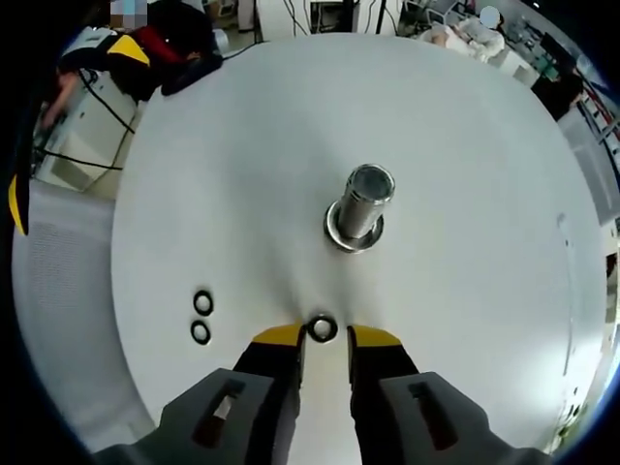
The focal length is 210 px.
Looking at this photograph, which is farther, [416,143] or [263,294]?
[416,143]

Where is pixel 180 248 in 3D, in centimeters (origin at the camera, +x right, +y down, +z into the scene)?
(-11.1, 0.9, 14.1)

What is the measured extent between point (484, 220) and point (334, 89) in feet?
0.664

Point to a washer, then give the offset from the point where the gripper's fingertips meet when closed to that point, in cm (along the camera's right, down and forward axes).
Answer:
[323,327], offset (0.0, -0.3, -0.1)

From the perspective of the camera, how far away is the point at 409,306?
12.7cm

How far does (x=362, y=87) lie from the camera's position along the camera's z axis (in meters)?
0.184

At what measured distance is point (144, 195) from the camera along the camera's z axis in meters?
0.156

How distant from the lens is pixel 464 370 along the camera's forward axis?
0.110 meters

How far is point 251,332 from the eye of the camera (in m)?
0.124

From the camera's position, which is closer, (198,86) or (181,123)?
(181,123)

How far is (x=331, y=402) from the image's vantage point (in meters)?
0.110

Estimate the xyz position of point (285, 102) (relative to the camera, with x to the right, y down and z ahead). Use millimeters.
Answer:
(-33, -140, 178)

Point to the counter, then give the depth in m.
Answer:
(464, 144), 0.164 m

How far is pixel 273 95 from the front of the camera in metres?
0.182

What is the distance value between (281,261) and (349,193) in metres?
0.075

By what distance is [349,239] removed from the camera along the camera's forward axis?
0.404ft

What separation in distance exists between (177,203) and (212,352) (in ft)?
0.418

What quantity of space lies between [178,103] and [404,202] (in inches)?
12.34

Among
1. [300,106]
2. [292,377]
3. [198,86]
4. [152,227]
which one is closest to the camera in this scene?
[292,377]

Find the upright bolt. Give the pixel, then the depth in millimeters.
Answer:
(359, 205), 81 millimeters
